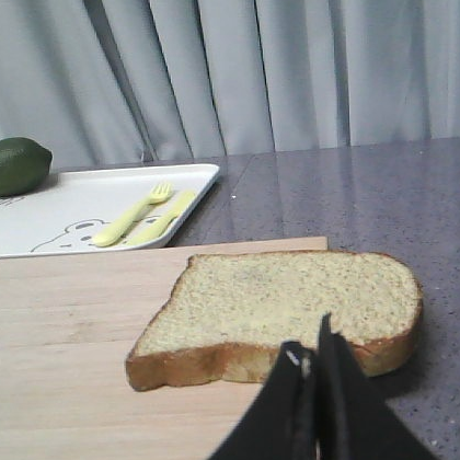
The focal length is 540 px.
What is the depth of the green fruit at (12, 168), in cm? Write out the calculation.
True size: about 6.7 cm
Opposite edges: (12, 138), (12, 195)
Size in the image = 195 - 138 = 57 px
Depth = focal length * true size / size in the image = 540 * 6.7 / 57 = 63.5 cm
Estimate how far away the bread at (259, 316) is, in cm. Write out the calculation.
True size: about 13.9 cm
Opposite edges: (148, 324), (420, 306)
Size in the image = sqrt((420 - 148)^2 + (324 - 306)^2) = 273 px
Depth = focal length * true size / size in the image = 540 * 13.9 / 273 = 27.5 cm
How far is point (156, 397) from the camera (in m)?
0.253
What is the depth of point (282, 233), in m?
0.473
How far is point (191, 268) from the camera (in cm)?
33.6
